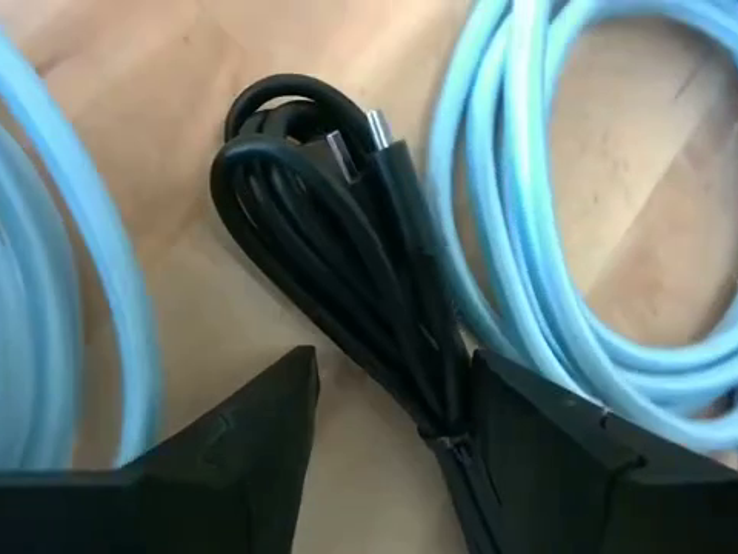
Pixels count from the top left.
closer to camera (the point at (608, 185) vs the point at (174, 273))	the point at (174, 273)
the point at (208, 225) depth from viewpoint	9 centimetres
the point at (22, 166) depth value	8 centimetres
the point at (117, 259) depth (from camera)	7 centimetres
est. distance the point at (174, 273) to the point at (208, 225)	1 centimetre
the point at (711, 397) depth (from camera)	13 centimetres
